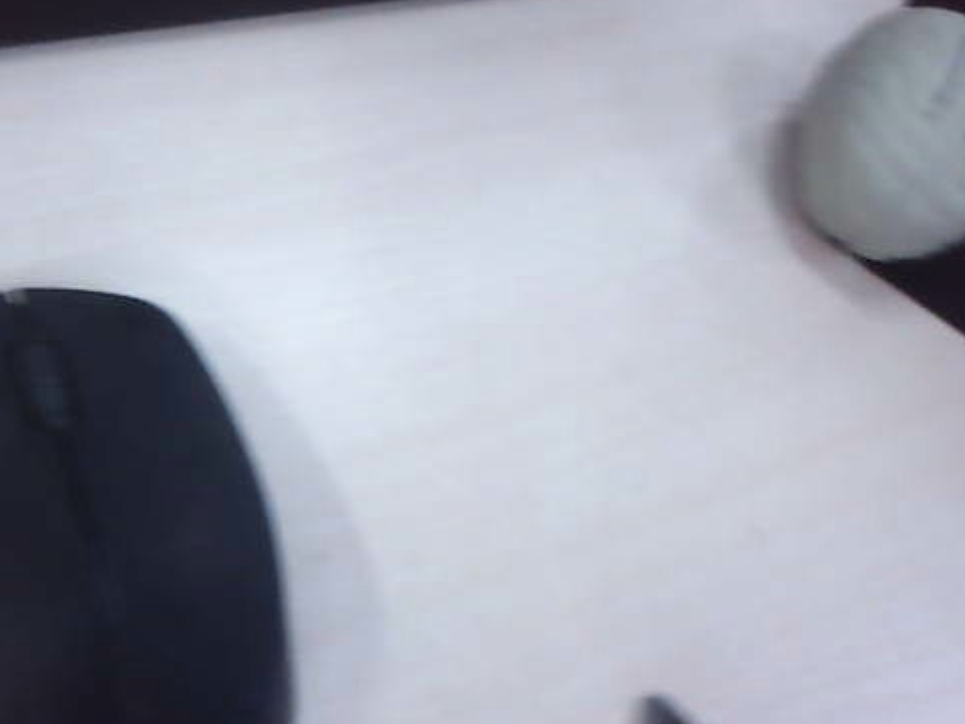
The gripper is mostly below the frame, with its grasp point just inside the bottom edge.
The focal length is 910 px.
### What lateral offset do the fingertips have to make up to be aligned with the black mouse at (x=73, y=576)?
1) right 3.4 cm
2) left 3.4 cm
2) left 3.4 cm

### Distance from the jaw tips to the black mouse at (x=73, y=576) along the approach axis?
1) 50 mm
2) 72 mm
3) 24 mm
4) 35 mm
4) 35 mm

